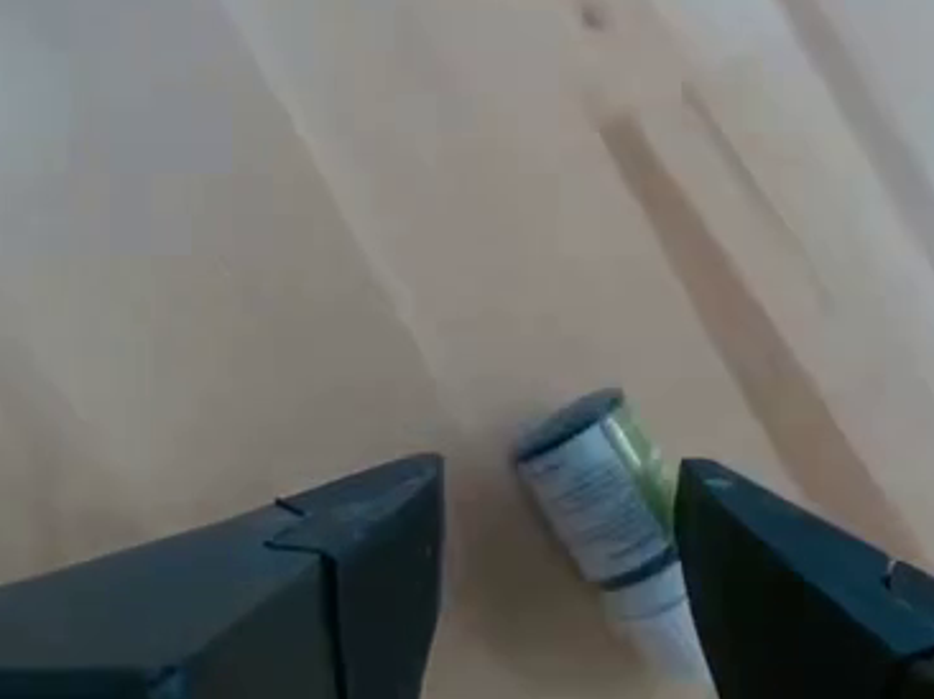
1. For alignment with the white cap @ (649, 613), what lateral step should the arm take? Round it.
Right 1 cm
